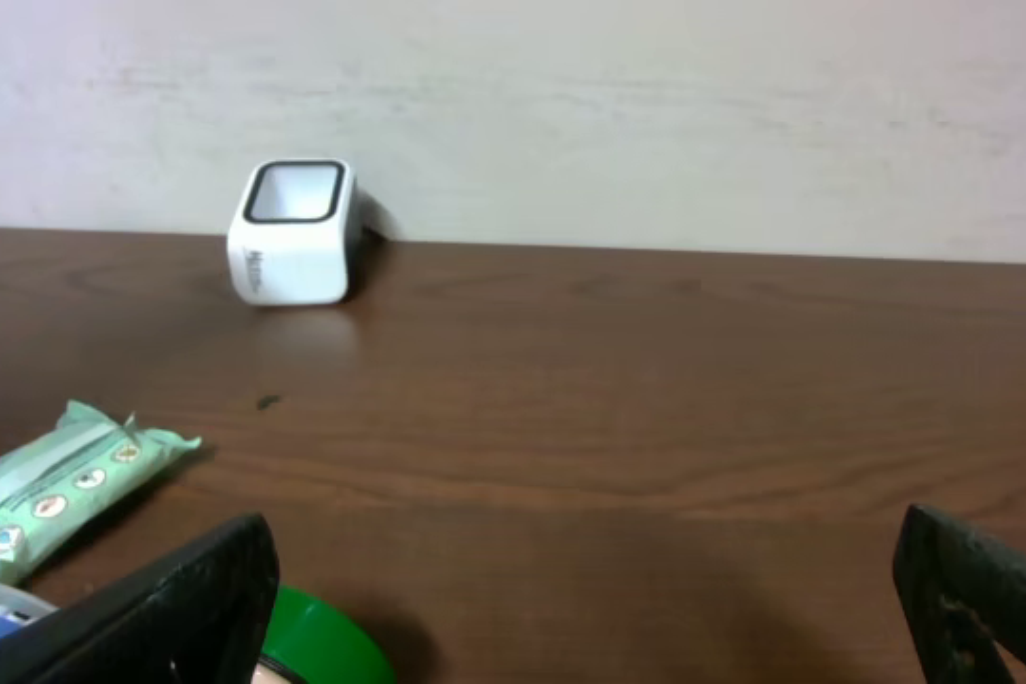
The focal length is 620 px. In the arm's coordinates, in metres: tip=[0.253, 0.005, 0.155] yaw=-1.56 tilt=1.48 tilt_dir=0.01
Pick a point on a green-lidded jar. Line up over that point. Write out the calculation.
Green-lidded jar: pixel (320, 652)
Where the gripper would land: below the image
Offset right in the image ≈ -0.078 m
Offset up in the image ≈ 0.051 m
Image right, in the arm's axes = (cos(yaw), sin(yaw)) = (cos(-1.56), sin(-1.56)) = (0.011, -1.000)
Image up, in the arm's axes = (-sin(yaw), cos(yaw)) = (1.000, 0.011)
Move = offset right × image right + offset up × image up = -0.078 × (0.011, -1.000) + 0.051 × (1.000, 0.011) = (0.050, 0.079) m
Goal = tip + move = (0.253, 0.005) + (0.050, 0.079) = (0.303, 0.084) m
Length of the move = √(0.050² + 0.079²) = 0.093 m
Lined up before moving (within 0.02 m)? 0.093 ≥ 0.02, so no
